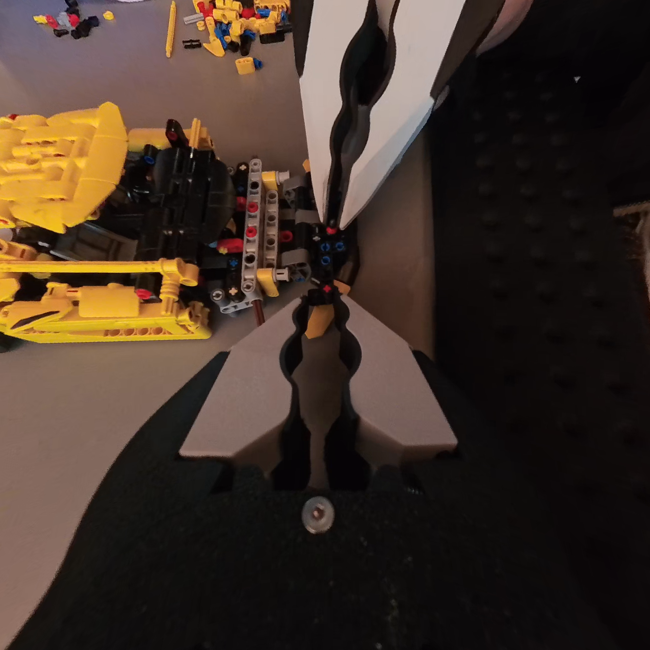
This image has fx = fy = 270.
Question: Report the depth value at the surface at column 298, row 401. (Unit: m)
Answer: 0.077 meters, roughly.

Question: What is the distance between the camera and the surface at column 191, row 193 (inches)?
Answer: 5.5 inches from the camera.

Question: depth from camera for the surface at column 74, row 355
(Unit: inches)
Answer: Roughly 6.3 inches.

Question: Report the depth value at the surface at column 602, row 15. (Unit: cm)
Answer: It's about 18.0 centimeters away.

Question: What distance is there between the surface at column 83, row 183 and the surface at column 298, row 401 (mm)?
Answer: Roughly 124 millimeters.

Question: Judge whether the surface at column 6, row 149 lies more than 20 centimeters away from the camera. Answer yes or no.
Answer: No.

